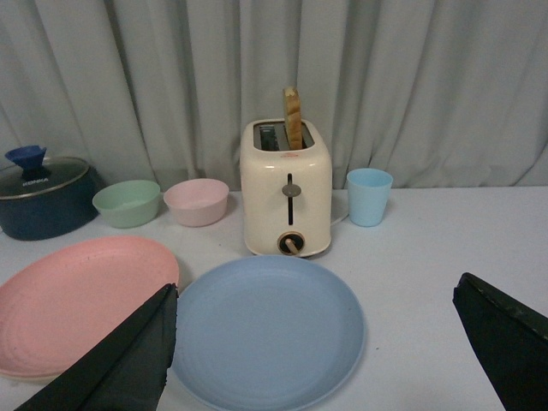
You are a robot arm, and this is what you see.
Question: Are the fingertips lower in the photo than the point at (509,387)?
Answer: No.

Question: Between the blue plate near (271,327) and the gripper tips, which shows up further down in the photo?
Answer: In the photo, the blue plate near (271,327) appears further down.

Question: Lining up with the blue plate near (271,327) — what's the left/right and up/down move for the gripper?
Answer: 1.3 centimeters left and 25.9 centimeters down to line up with the blue plate near (271,327).

